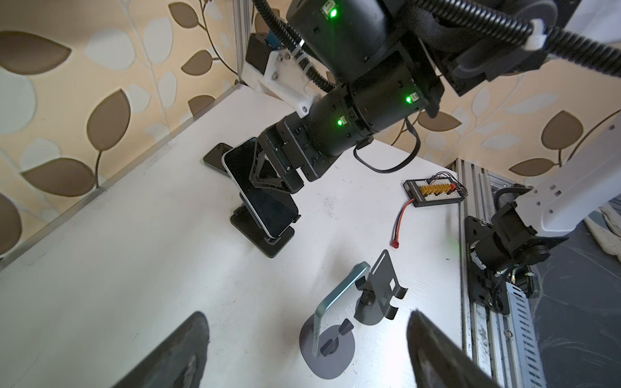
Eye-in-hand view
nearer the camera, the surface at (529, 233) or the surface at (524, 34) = the surface at (524, 34)
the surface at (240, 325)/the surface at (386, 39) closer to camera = the surface at (386, 39)
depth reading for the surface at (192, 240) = 0.405 meters
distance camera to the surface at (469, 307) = 0.421 meters
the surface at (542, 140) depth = 0.575 meters
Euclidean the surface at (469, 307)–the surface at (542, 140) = 0.461 meters
